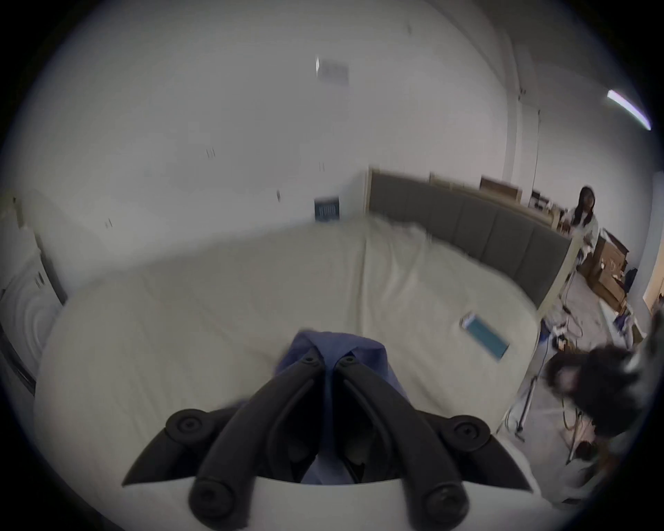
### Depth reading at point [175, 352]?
32.6 centimetres

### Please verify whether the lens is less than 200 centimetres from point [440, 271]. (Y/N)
Y

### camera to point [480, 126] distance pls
139.4 centimetres

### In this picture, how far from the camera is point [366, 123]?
106.7 centimetres

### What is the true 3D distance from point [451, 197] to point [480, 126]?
182.7 centimetres

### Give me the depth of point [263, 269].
63.3 centimetres

